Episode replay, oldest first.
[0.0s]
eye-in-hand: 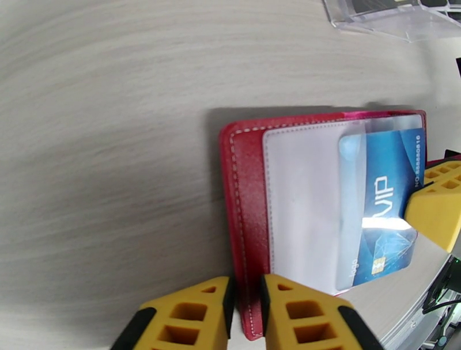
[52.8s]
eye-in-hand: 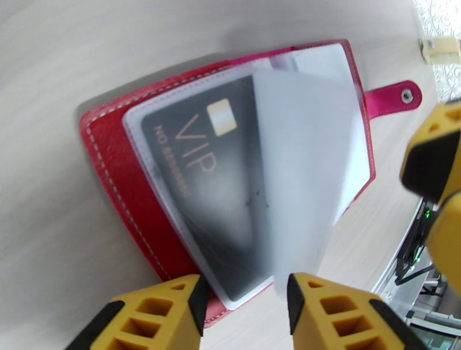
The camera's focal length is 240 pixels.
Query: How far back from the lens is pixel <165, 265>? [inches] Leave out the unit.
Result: 3.2
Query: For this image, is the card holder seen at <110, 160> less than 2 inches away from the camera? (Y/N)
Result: N.
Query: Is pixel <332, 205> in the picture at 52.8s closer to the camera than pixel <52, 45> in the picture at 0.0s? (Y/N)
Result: N.
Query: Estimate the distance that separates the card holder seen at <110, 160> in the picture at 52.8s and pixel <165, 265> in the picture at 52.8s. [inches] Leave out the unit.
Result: 1.7
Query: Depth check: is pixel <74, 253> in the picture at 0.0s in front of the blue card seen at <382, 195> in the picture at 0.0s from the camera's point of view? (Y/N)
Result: Y.
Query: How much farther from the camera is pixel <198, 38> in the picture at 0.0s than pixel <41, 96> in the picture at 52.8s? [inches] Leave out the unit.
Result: 0.8
